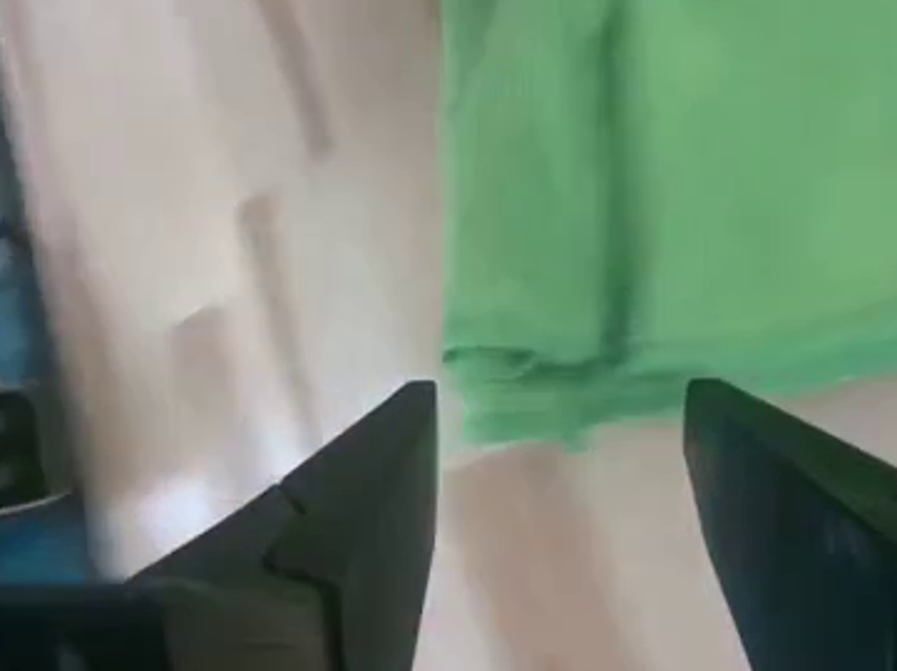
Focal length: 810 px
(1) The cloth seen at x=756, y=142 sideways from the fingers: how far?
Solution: right 50 mm
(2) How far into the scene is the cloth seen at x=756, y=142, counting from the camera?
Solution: 178 mm
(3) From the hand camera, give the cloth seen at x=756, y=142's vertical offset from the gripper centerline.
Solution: up 19 mm
